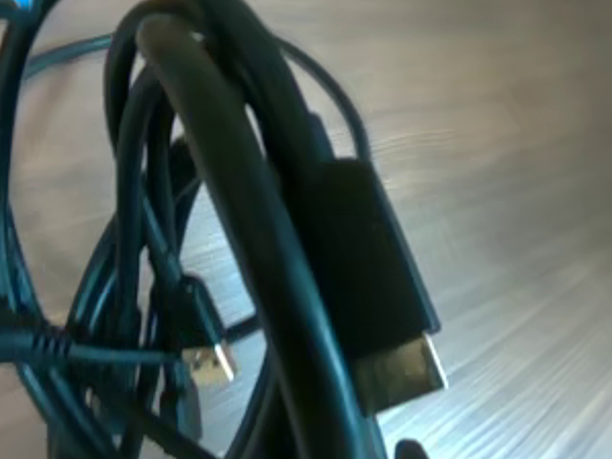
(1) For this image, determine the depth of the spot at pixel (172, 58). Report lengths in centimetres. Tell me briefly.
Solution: Relative to the camera, the spot at pixel (172, 58) sits at a depth of 8.8cm.
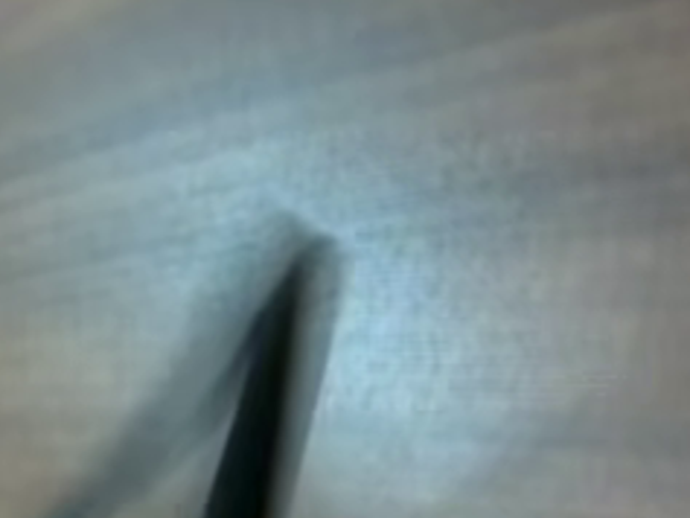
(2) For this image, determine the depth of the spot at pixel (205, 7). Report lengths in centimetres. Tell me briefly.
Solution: Relative to the camera, the spot at pixel (205, 7) sits at a depth of 30.9cm.
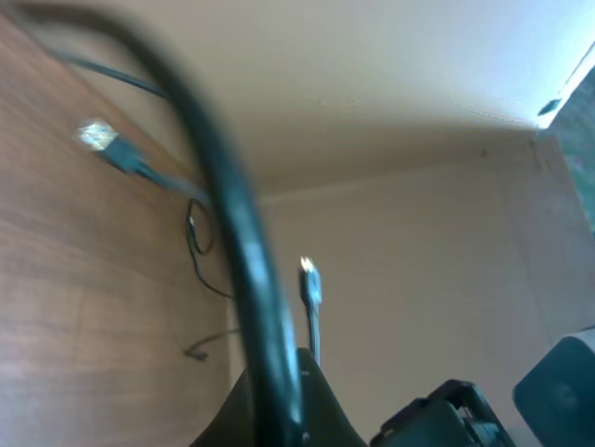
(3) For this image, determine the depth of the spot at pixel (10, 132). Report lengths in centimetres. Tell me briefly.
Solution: Relative to the camera, the spot at pixel (10, 132) sits at a depth of 41.8cm.
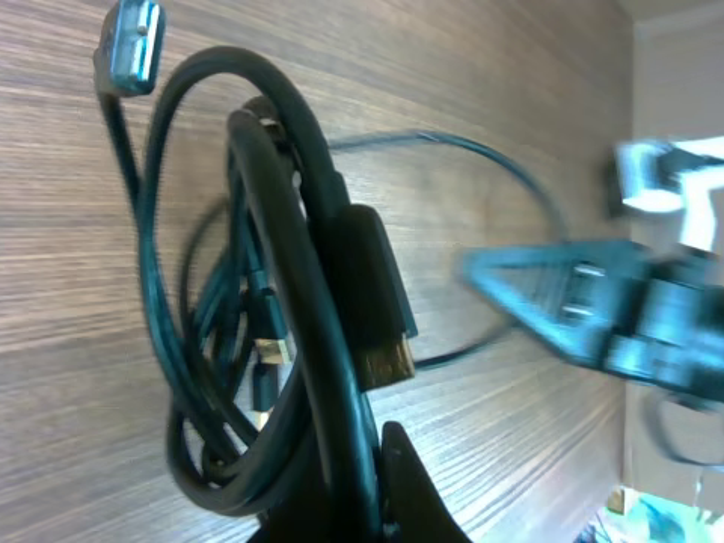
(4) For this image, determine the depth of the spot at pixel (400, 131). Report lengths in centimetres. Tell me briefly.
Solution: Relative to the camera, the spot at pixel (400, 131) sits at a depth of 38.0cm.
